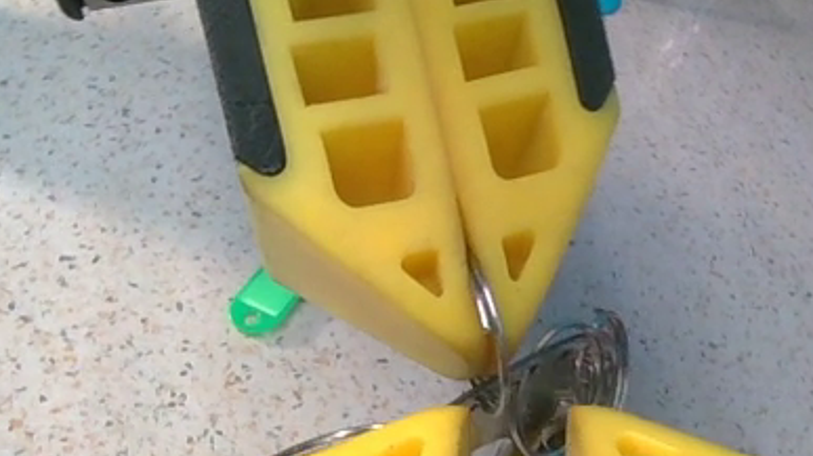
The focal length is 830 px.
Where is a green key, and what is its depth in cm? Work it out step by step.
Location: (263, 303)
Edge pixels: (240, 289), (282, 324)
Size in pixels = √((282 - 240)² + (324 - 289)²) = 55 px
Physical size ≈ 2.2 cm
Distance = focal length × physical size / size in pixels = 830 × 2.2 / 55 = 33.2 cm
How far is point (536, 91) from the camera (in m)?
0.11
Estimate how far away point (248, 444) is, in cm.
29.0
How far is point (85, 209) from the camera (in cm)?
33.5
